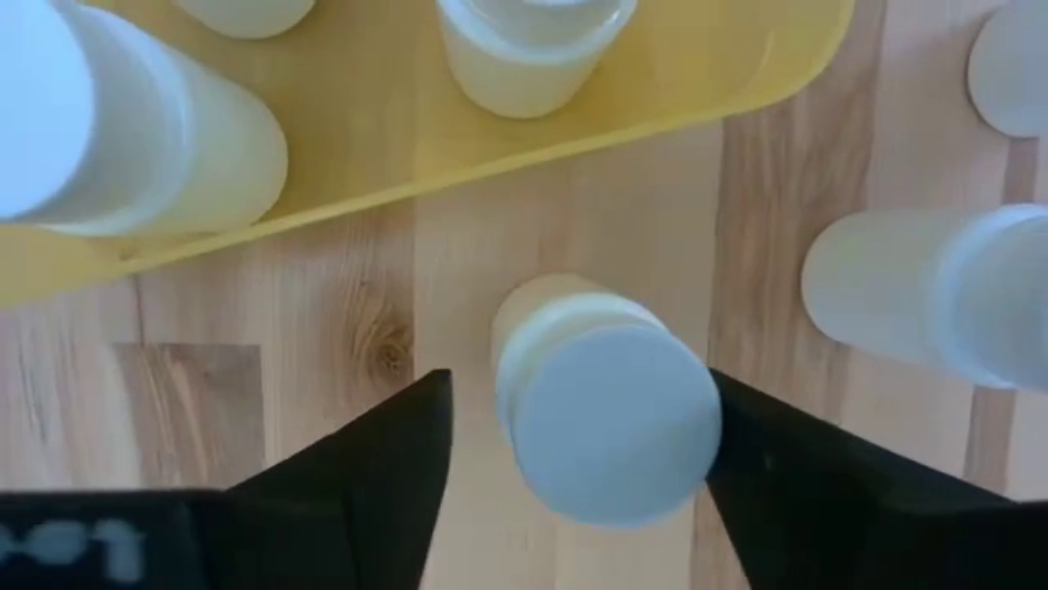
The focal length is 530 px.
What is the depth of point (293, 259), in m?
0.148
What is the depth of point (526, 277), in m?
0.154
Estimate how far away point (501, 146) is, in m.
0.149
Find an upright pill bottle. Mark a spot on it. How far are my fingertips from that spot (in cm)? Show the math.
Where the fingertips would meet: pixel (577, 393), depth ≈ 11.0 cm
Upright pill bottle: pixel (605, 402), depth ≈ 8.6 cm
Forward = object depth - fingertip depth = 8.6 - 11.0 = -2.4 cm
Right of the fingertips ≈ 0.2 cm
Down from the fingertips ≈ -0.3 cm
Distance = √(forward² + right² + down²) = √((-2.4)² + 0.2² + (-0.3)²) = 2.4 cm
